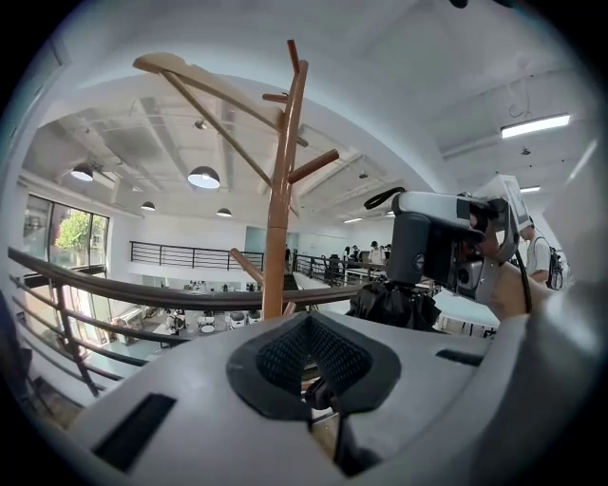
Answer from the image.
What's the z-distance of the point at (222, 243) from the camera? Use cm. 542.0 cm, roughly.
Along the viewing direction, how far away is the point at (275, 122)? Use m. 0.212 m or so.
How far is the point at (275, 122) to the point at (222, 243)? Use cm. I get 618.1 cm.
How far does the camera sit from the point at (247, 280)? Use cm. Around 591.0 cm.
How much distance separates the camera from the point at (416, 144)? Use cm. It's roughly 145.0 cm from the lens.
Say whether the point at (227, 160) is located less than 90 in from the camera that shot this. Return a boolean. false
